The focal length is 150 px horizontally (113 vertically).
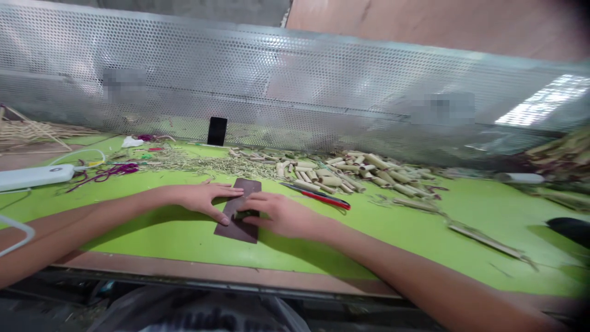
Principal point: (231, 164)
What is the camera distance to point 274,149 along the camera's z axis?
73.7 centimetres

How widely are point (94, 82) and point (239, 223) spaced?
0.956 meters

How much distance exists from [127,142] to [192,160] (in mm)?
266

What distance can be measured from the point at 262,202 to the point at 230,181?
17.2 cm

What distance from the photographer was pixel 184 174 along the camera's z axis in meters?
0.433

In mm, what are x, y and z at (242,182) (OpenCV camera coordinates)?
(32, 70, 424)

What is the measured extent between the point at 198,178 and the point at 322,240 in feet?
1.044

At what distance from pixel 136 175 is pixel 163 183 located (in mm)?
82

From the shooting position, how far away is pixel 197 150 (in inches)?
24.11

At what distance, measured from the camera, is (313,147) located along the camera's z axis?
78.0 centimetres

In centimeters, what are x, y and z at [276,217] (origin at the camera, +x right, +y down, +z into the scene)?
(7.2, 11.6, 23.8)

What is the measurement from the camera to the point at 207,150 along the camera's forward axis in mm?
618

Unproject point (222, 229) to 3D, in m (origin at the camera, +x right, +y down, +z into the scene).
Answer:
(-0.017, 0.160, 0.269)

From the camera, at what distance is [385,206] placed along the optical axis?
390 mm

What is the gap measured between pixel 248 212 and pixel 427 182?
2.484 feet

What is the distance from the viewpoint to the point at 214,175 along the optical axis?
0.442 metres

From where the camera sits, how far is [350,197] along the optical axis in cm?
41.4

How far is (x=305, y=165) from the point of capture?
525 mm
